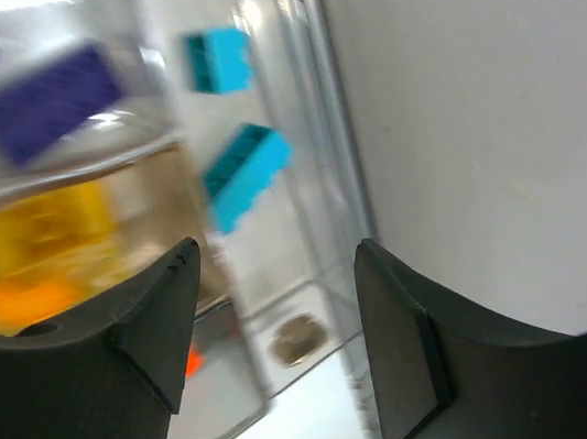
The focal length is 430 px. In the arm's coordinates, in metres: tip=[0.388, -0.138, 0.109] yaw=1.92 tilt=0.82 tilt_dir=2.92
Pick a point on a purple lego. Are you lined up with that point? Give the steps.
Purple lego: at (46, 106)
Where the gripper would land if it went straight down: (216, 214)
Gap right in the picture ~ -0.062 m
Gap up in the picture ~ 0.049 m
Picture right, in the arm's axes = (cos(yaw), sin(yaw)) = (cos(1.92), sin(1.92)) = (-0.342, 0.940)
Picture up, in the arm's axes = (-sin(yaw), cos(yaw)) = (-0.940, -0.342)
Move = gap right * picture right + gap up * picture up = -0.062 * (-0.342, 0.940) + 0.049 * (-0.940, -0.342) = (-0.025, -0.075) m
Target = tip + move = (0.388, -0.138) + (-0.025, -0.075) = (0.363, -0.213) m
Distance to move = sqrt((-0.025)**2 + (-0.075)**2) = 0.079 m
Lined up (within 0.02 m)? 0.079 >= 0.02, so no
